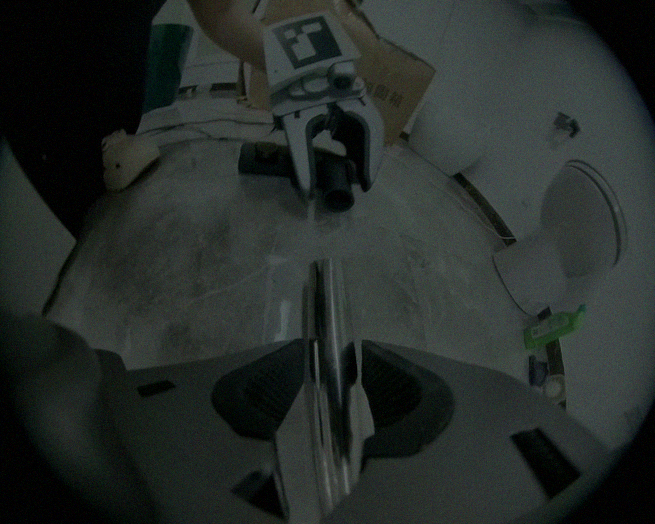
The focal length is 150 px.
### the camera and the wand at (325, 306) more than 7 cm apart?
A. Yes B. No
A

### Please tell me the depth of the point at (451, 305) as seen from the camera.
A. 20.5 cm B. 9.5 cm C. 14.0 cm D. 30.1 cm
A

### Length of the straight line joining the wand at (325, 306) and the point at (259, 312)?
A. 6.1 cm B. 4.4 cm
A

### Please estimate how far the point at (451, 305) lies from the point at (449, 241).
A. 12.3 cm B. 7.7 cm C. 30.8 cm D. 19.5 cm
D

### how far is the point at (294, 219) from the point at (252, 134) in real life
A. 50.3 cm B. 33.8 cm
B

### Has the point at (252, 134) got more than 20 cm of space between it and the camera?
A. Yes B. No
A

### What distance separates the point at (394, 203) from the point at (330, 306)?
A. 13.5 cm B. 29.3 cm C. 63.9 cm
B

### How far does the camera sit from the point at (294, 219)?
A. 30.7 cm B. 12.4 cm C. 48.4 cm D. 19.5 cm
D

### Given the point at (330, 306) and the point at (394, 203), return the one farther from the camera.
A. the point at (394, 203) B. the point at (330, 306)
A

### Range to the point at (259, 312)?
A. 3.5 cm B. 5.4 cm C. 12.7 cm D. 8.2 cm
C

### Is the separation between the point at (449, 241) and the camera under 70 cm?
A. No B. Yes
B

